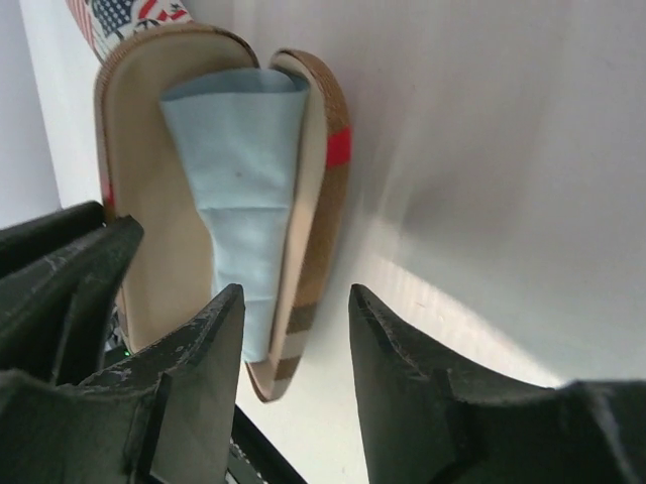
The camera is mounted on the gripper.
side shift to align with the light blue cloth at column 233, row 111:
Left 2.0 centimeters.
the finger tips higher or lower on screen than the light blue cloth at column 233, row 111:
Lower.
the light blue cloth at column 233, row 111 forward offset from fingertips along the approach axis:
4.3 centimeters.
